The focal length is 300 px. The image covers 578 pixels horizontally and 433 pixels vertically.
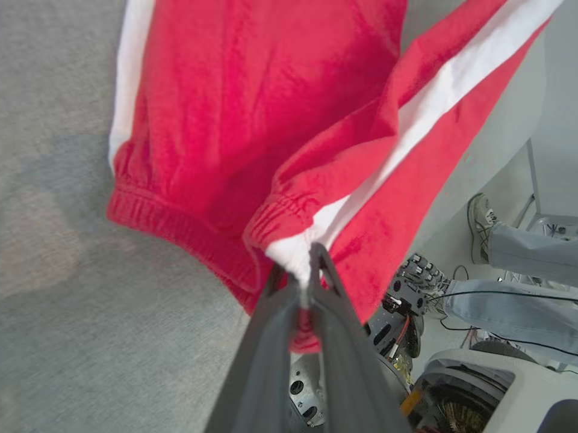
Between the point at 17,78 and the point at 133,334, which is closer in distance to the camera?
the point at 17,78

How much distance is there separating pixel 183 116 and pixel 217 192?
4.3 cm

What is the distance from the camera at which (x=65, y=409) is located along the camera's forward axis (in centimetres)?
15.4

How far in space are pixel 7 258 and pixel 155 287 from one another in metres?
0.068

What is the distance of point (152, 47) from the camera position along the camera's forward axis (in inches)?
6.22

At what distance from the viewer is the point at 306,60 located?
0.197 m

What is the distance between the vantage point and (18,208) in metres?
0.141

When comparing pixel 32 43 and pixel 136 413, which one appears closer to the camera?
pixel 32 43

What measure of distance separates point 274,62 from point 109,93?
0.094m

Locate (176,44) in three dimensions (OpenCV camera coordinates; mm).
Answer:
(-59, -90, 160)

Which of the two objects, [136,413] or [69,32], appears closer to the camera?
[69,32]

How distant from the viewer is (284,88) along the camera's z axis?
19.0cm

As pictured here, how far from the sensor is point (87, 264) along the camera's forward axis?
15.7 centimetres

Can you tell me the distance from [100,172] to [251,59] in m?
0.106

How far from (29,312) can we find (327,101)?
203 millimetres

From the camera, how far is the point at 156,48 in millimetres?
158

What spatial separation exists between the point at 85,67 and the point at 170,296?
0.130 m

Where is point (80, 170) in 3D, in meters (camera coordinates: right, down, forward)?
(-0.104, -0.023, 0.154)

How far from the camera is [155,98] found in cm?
15.5

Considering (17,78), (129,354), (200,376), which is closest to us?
(17,78)

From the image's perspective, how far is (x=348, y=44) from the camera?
210mm

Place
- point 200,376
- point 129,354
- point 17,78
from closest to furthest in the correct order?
1. point 17,78
2. point 129,354
3. point 200,376

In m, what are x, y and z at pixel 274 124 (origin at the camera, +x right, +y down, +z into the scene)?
(-0.008, -0.057, 0.186)
